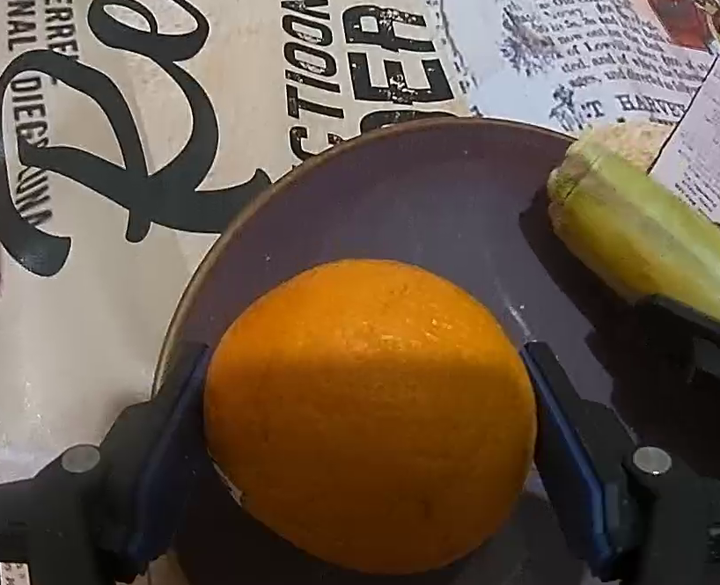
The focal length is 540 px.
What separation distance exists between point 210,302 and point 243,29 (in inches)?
5.01

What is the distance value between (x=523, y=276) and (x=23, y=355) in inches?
5.80

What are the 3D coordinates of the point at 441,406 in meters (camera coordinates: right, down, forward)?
(0.013, 0.019, 0.085)

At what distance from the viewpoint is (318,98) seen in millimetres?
192

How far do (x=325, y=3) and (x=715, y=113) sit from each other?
0.666 ft

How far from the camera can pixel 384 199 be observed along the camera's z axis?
0.157 metres

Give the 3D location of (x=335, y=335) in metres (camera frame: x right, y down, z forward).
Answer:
(-0.004, 0.007, 0.088)

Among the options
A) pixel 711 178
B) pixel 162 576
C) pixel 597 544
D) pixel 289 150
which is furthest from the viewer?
pixel 711 178

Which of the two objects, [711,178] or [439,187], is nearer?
[439,187]

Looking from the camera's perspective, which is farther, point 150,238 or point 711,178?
point 711,178

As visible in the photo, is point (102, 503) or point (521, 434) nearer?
point (102, 503)

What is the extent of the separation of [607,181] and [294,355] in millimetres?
102

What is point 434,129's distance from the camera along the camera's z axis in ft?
0.539

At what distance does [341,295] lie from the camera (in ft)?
0.308

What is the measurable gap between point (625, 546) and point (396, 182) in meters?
0.120

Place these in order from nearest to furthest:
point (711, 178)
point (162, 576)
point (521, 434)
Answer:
point (521, 434)
point (162, 576)
point (711, 178)

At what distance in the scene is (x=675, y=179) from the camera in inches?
7.48

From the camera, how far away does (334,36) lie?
211 millimetres

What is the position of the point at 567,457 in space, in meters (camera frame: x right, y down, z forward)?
(0.034, 0.029, 0.084)

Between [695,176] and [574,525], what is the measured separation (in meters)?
0.180

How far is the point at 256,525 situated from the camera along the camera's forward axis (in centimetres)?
12.2

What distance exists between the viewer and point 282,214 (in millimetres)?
147

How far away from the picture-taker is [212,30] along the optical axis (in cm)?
19.7
